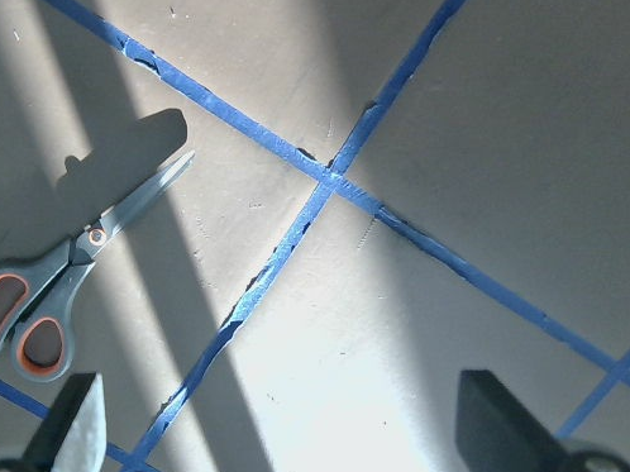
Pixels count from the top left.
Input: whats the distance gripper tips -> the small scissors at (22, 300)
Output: Close to 0.253 metres.
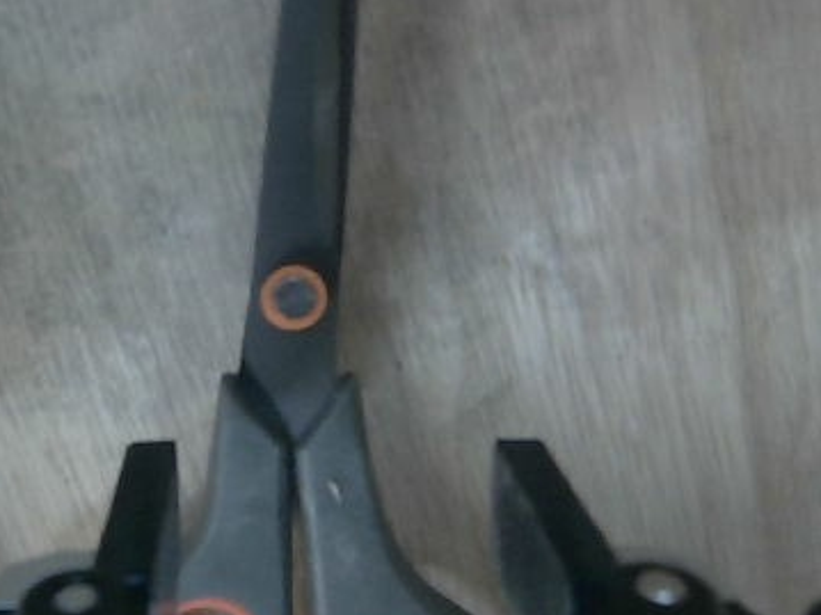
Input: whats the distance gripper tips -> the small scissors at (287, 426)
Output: Close to 0.012 metres.
